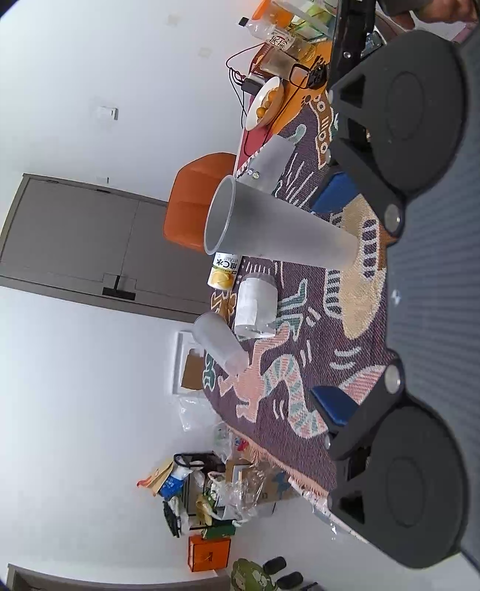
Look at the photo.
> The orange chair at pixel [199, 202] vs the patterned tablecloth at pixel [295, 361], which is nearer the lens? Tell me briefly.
The patterned tablecloth, I think.
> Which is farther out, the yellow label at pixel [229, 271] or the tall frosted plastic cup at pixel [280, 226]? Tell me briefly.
The yellow label is the farther one.
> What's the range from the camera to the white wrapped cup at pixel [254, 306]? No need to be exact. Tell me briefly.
About 17 inches.
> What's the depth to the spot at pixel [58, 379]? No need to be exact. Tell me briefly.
About 55 inches from the camera.
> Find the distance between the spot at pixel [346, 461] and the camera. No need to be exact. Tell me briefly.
The camera is 3 inches from the spot at pixel [346, 461].
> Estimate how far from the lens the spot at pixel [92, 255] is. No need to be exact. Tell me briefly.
Looks like 63 inches.
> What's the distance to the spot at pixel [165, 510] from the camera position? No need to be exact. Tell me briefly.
Maybe 59 inches.
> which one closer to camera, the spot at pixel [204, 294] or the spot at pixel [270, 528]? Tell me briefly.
the spot at pixel [270, 528]
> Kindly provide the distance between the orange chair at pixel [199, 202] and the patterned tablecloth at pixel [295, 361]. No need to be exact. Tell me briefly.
My estimate is 34 inches.
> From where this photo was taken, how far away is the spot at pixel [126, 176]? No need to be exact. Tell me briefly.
Maybe 61 inches.
